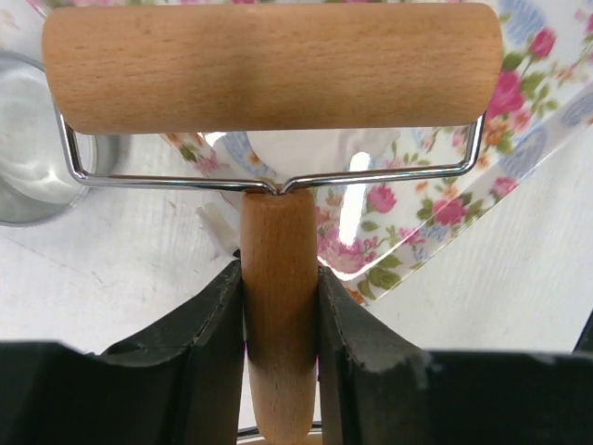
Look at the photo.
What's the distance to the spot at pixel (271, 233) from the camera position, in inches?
It's 4.2 in away.
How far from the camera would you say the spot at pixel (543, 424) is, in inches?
Depth: 1.2 in.
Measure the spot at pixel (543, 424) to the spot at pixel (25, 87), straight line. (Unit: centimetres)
About 22.4 cm, straight-line.
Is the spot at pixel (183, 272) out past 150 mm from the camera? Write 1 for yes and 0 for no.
1
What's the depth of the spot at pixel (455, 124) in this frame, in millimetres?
Looks like 99 mm.
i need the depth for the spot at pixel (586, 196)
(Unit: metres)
About 0.226 m from the camera.
